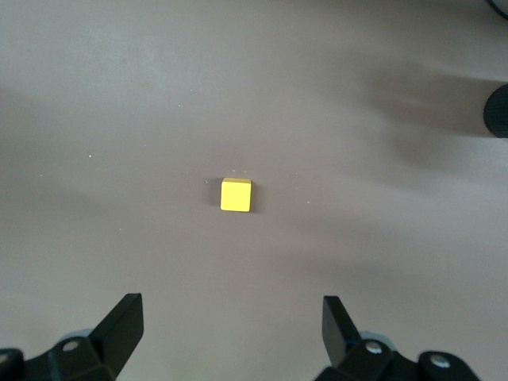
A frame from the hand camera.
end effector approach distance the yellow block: 361 mm
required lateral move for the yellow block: left
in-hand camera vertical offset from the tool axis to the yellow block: up 14 mm
